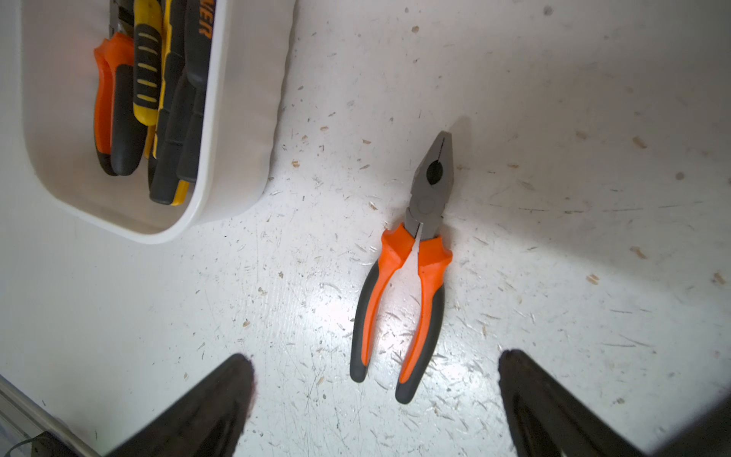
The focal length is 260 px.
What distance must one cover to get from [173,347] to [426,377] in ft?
0.760

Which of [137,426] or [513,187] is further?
[137,426]

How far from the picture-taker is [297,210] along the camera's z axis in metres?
0.188

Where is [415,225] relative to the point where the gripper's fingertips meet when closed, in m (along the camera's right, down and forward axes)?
(0.025, -0.050, 0.055)

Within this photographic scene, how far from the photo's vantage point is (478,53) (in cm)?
14.8

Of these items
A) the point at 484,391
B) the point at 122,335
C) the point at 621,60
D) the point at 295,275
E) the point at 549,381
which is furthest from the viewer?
the point at 122,335

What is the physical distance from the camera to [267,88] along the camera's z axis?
0.161m

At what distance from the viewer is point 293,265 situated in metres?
0.193

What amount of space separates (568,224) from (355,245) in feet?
0.417

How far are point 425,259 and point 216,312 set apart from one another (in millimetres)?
186

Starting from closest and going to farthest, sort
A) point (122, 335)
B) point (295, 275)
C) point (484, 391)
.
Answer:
point (484, 391)
point (295, 275)
point (122, 335)

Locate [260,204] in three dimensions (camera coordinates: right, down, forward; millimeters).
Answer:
(-85, -14, 197)

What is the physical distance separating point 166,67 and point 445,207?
0.185m

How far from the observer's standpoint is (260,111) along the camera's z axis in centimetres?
15.9

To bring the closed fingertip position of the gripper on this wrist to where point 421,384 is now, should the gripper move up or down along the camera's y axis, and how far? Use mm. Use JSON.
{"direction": "down", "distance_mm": 52}

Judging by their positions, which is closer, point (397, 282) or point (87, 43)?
point (397, 282)

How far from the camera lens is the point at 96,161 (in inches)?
7.70

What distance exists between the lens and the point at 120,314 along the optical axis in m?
0.254

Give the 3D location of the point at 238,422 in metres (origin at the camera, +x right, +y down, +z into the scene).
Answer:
(-0.046, 0.064, 0.088)

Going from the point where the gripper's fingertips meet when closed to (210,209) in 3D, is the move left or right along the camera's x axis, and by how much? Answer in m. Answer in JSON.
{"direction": "left", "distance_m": 0.090}

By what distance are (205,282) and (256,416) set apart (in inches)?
4.51

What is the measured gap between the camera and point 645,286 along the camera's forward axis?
0.137 metres

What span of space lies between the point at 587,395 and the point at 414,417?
10.6 cm

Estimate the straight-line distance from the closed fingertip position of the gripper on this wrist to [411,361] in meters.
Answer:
0.076

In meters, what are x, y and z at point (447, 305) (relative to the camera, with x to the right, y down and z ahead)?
(0.050, 0.050, 0.166)

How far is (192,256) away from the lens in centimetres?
22.0
